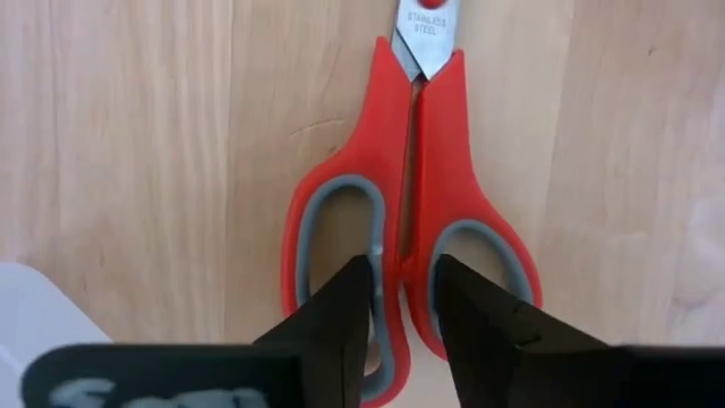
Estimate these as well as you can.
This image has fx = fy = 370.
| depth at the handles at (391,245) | 3.9 in |
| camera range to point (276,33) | 3.9 in |
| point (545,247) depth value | 4.5 in |
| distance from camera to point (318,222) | 4.1 in |
